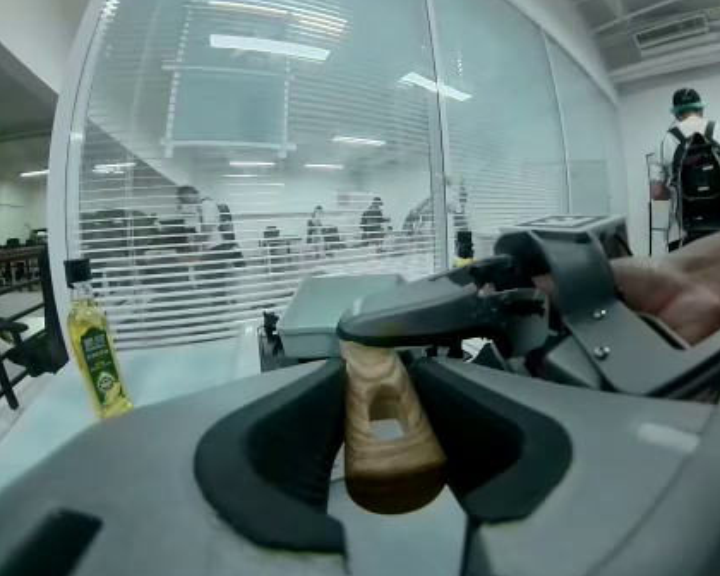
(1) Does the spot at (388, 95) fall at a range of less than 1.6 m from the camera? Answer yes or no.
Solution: Yes
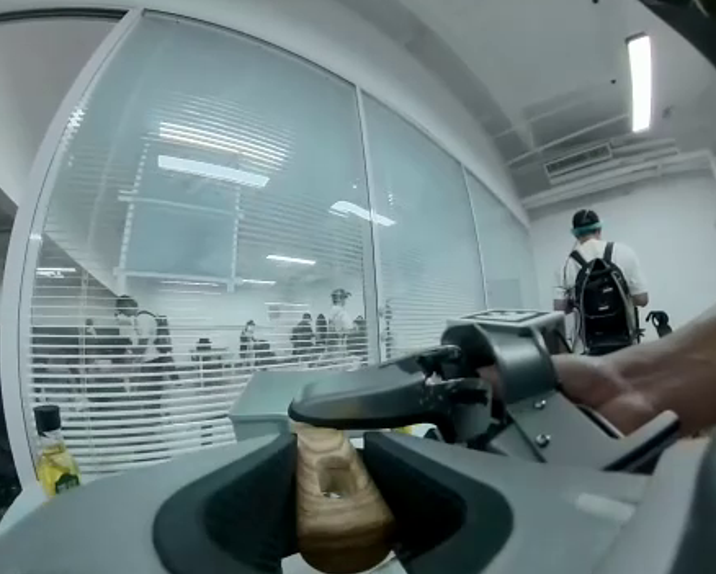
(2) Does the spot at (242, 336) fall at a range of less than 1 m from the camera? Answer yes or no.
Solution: Yes
